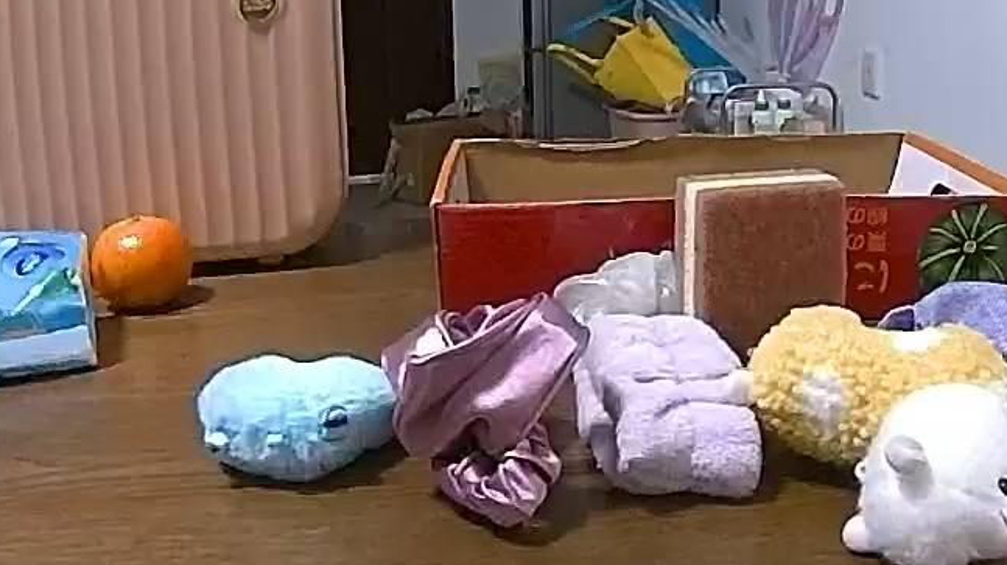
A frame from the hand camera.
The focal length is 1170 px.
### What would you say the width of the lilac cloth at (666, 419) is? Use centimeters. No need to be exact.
7 centimeters

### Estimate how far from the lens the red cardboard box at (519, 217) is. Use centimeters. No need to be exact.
59 centimeters

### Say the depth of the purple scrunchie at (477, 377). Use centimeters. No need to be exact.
40 centimeters

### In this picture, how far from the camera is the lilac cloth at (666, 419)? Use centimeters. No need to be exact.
42 centimeters

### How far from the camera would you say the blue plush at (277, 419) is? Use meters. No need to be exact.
0.43 meters

